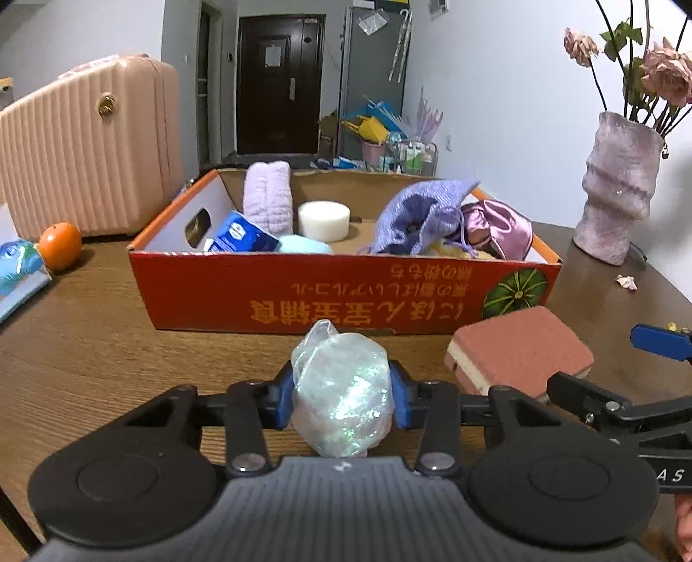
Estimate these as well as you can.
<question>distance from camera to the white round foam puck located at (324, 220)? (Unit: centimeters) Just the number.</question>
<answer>34.9</answer>
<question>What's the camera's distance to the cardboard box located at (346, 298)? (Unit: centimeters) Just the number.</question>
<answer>21.6</answer>
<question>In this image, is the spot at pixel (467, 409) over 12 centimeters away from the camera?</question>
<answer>No.</answer>
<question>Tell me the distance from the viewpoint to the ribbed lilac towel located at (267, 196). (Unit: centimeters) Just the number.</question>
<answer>32.9</answer>
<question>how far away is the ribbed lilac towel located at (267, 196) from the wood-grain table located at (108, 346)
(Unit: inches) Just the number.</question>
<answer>8.6</answer>
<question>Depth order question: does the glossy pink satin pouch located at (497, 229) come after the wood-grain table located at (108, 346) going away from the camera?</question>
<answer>Yes.</answer>
